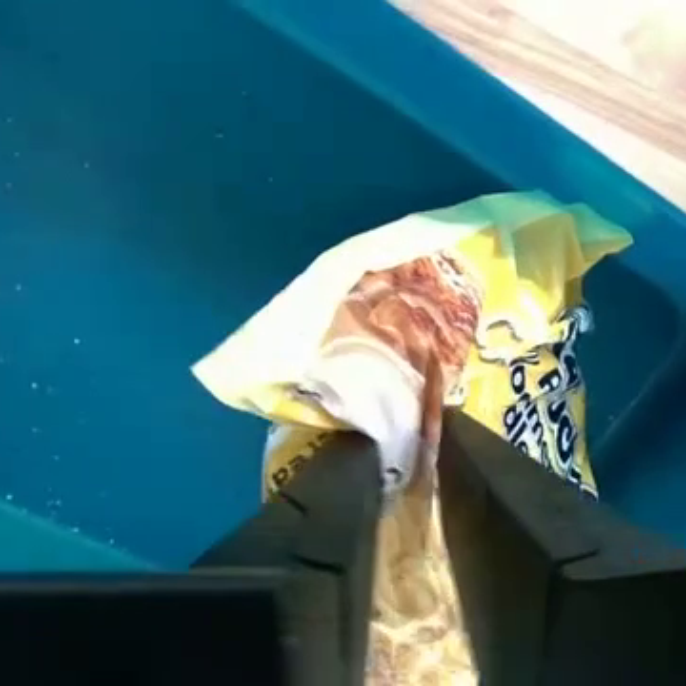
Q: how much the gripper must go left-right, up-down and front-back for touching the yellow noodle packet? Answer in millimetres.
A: right by 1, up by 24 and back by 0
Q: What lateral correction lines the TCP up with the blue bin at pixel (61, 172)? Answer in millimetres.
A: left by 89
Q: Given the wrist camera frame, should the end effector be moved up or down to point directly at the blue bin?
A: up
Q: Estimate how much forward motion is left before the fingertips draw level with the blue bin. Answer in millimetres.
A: 70
